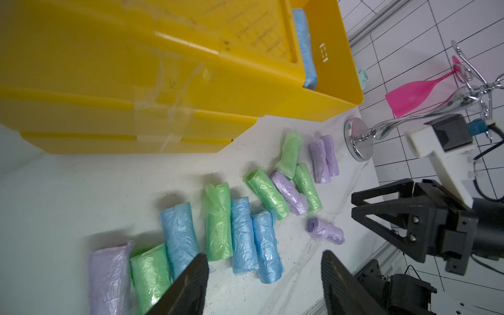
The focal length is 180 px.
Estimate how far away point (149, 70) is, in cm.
10.5
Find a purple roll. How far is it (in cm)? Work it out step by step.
Pixel: (294, 198)
Edge pixels: (277, 171), (304, 213)
Size in pixels = √((304 − 277)² + (213 − 171)²) = 50 px
Real size ≈ 10.2 cm
Distance from the camera = focal length × real size ÷ size in pixels = 180 × 10.2 ÷ 50 = 36.7 cm
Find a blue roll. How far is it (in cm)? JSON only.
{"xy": [182, 250], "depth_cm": 23.6}
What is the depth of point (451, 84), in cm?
50.6
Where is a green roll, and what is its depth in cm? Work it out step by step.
Pixel: (258, 180)
Edge pixels: (251, 172), (287, 215)
Size in pixels = √((287 − 251)² + (215 − 172)²) = 56 px
Real size ≈ 10.6 cm
Distance from the camera = focal length × real size ÷ size in pixels = 180 × 10.6 ÷ 56 = 34.1 cm
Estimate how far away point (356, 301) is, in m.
0.06
